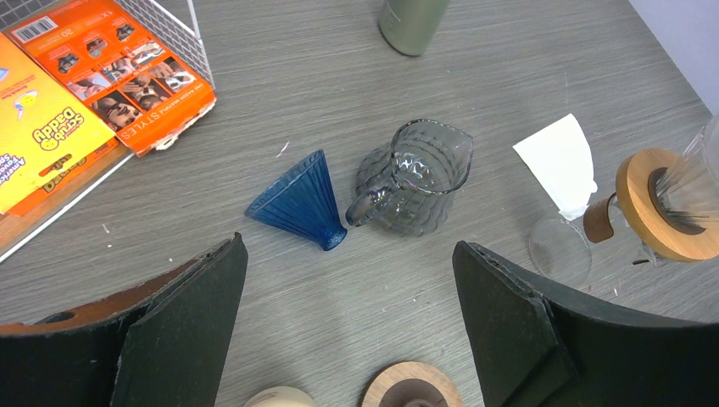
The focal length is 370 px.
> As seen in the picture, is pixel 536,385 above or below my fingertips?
Below
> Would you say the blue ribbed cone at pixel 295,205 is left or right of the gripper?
Left
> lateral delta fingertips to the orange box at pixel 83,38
27.4 centimetres to the left
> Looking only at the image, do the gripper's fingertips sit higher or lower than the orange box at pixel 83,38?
Lower
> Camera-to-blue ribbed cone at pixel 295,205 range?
About 32.0 centimetres
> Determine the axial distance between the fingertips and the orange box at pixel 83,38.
About 28.2 centimetres
